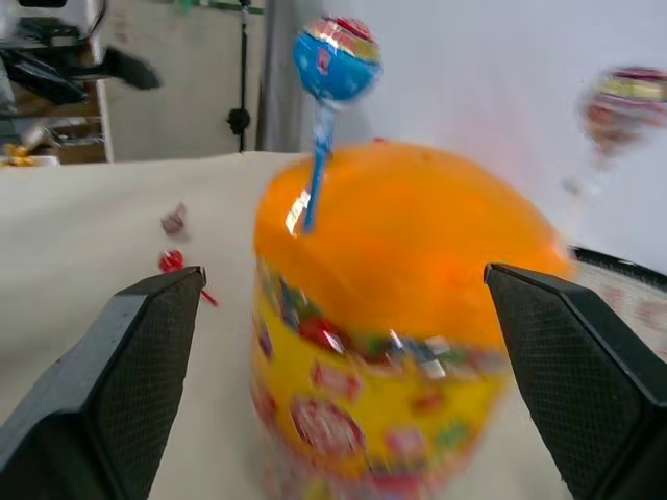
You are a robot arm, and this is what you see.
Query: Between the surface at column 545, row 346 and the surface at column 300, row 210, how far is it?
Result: 9.9 centimeters
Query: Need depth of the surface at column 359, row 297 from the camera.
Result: 14.0 centimeters
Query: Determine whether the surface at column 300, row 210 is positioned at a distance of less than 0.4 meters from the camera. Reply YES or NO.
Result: YES
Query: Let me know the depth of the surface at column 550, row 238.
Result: 15.0 centimeters
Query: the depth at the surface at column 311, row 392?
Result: 17.3 centimeters
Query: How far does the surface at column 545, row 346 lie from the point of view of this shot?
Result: 7.7 centimeters
